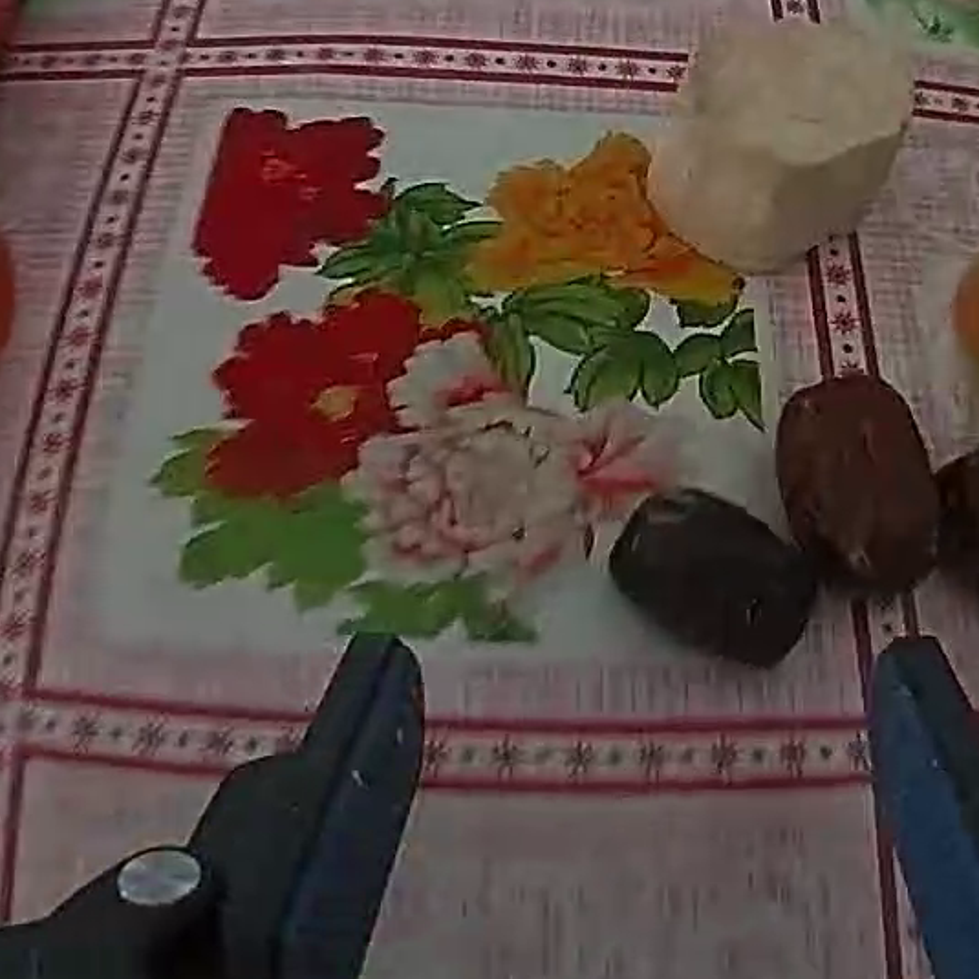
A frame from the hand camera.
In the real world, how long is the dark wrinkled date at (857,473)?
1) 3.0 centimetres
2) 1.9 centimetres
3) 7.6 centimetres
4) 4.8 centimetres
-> 1) 3.0 centimetres
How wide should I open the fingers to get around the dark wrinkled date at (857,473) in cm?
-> 2.1 centimetres.
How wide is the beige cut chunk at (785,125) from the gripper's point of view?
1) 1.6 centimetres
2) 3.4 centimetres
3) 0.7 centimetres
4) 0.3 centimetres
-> 2) 3.4 centimetres
